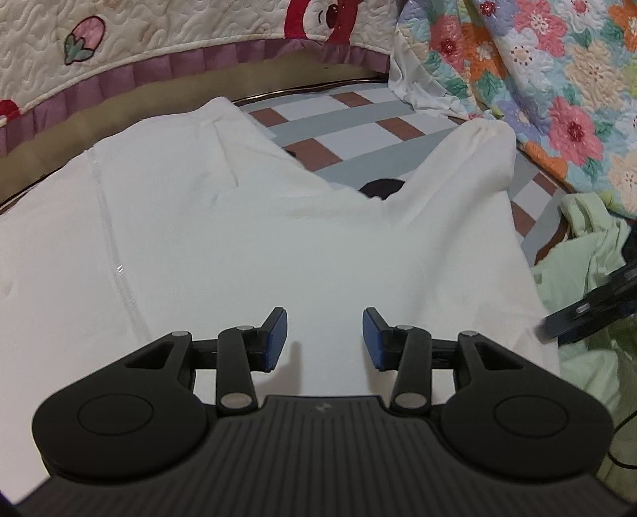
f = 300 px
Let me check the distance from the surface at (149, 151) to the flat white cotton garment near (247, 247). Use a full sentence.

The actual distance between the surface at (149, 151) and the flat white cotton garment near (247, 247) is close to 23.1 cm.

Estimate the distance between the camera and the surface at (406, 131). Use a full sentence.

Along the camera's viewing axis, the surface at (406, 131) is 50.5 cm out.

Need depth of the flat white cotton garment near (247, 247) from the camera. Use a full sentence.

The photo places the flat white cotton garment near (247, 247) at a depth of 27.6 cm.

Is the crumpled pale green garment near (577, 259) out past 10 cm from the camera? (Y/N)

Y

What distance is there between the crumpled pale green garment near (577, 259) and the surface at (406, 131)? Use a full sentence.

The actual distance between the crumpled pale green garment near (577, 259) and the surface at (406, 131) is close to 36.4 cm.

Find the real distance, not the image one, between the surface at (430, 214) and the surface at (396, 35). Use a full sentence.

In the real scene, the surface at (430, 214) and the surface at (396, 35) are separated by 50.2 cm, point to point.

